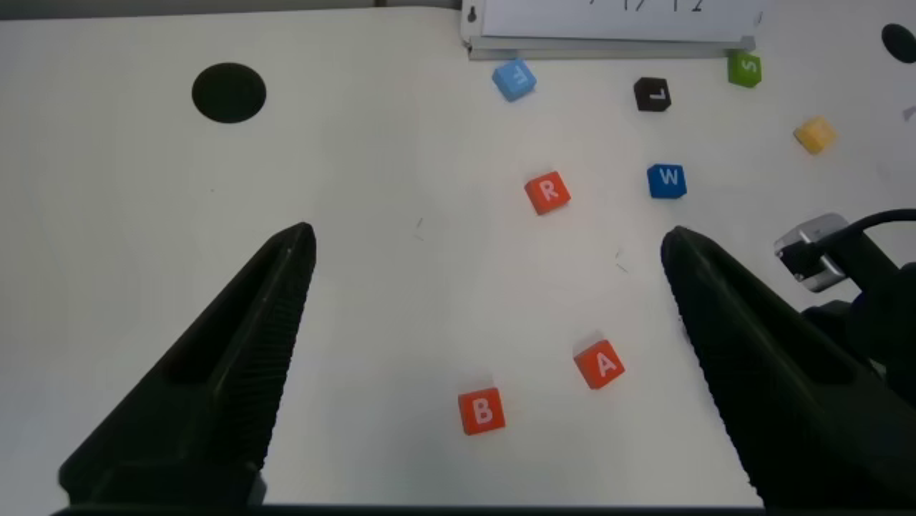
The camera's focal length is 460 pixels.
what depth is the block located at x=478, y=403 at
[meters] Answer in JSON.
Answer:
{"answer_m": 0.348}
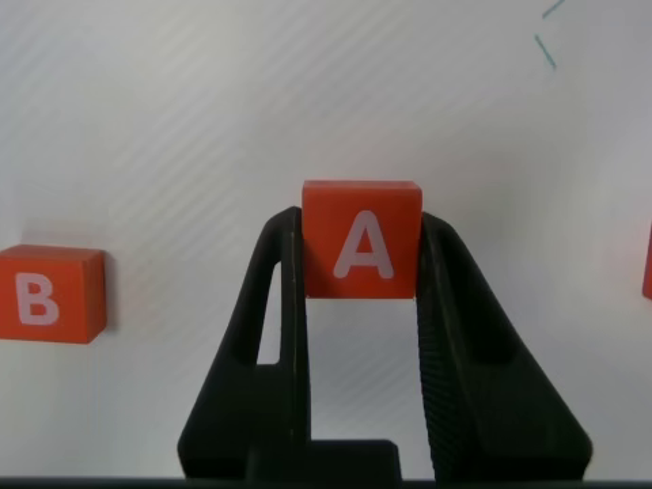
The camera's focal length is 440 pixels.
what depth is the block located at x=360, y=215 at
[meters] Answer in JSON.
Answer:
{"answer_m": 0.110}
